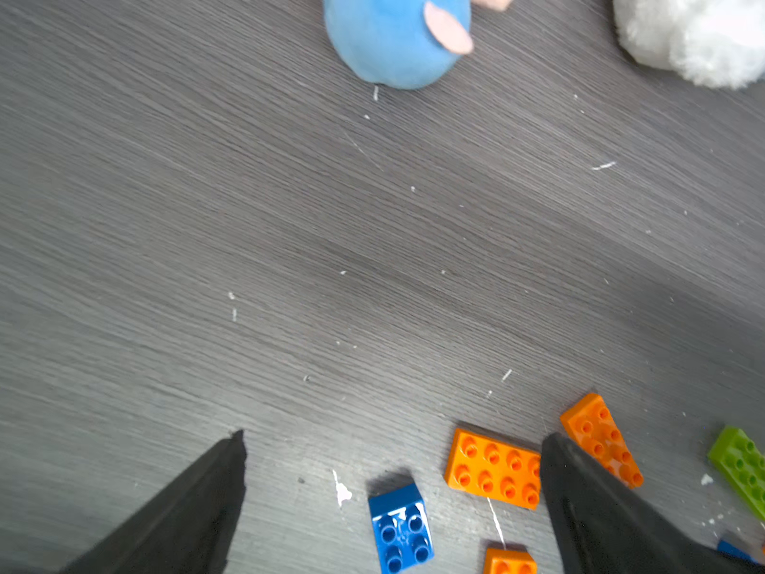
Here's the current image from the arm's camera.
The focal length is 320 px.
Input: how far ahead along the gripper direction is the blue brick
Give it in inches. Reply in plain English.
Output: Still 1.6 inches.
Input: For the fingers to point straight at the blue brick, how much horizontal and vertical travel is needed? Give it in inches. Reply in plain English.
Output: Just 0.3 inches to the right and 4.4 inches down.
